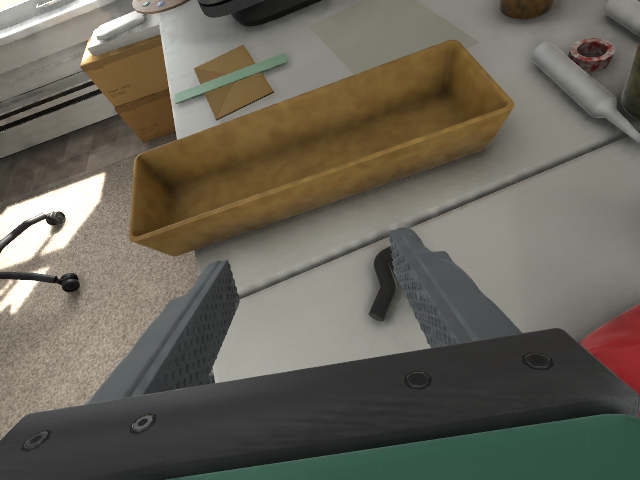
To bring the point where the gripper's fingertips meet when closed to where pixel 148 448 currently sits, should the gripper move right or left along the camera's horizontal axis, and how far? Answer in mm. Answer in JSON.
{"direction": "left", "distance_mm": 25}

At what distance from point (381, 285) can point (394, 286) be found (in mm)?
12

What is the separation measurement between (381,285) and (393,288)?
1.2 centimetres

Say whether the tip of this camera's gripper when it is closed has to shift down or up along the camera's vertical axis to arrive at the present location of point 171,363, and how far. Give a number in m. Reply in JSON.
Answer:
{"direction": "down", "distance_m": 0.023}

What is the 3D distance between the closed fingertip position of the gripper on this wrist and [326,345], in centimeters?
18.5

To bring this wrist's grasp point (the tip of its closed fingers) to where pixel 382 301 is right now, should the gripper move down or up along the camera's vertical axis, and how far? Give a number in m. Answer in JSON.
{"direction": "down", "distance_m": 0.043}

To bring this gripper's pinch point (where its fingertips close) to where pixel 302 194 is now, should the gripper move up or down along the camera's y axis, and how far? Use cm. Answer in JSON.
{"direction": "up", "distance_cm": 6.2}

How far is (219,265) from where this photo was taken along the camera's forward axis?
177mm

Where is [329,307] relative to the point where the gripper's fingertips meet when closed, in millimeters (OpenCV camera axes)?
(13, 54, 183)

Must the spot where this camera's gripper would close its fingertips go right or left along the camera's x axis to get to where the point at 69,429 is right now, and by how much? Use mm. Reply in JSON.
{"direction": "left", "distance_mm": 44}

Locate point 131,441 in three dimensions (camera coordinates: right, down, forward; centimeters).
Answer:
(-3.3, 3.5, 6.4)

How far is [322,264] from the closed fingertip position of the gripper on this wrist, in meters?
0.223

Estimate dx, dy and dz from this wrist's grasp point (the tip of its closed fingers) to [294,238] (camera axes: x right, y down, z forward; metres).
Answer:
(-0.025, -0.015, 0.237)

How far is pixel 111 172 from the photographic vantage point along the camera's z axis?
1.791 m

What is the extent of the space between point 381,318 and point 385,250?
0.228 feet

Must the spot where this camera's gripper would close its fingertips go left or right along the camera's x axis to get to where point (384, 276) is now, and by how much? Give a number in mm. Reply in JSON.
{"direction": "right", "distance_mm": 66}

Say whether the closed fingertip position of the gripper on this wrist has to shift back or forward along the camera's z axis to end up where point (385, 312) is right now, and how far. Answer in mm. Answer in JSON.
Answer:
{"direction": "forward", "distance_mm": 156}

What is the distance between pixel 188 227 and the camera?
393mm

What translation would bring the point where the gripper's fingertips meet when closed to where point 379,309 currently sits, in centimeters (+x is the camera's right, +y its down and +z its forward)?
(5.8, 5.0, 15.4)

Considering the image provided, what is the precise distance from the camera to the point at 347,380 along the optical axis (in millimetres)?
68
